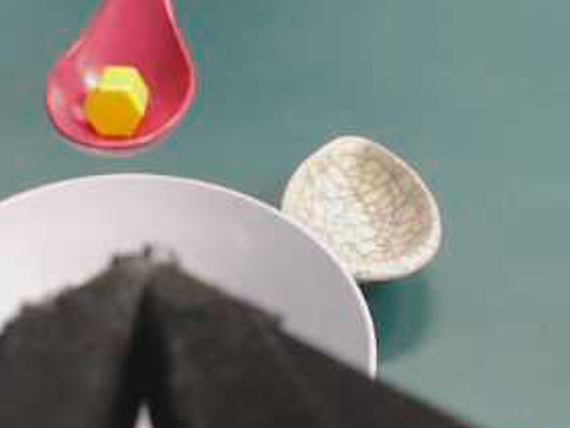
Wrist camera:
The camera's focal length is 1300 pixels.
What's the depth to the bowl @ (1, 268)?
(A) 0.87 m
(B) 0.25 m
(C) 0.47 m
C
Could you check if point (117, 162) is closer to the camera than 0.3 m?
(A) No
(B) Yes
A
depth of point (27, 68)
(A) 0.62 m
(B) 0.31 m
A
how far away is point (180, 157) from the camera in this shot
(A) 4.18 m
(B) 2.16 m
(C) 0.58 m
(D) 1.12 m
C
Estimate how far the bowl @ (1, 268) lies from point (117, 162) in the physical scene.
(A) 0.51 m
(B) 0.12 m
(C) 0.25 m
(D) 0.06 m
B
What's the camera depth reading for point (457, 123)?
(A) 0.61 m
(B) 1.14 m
A
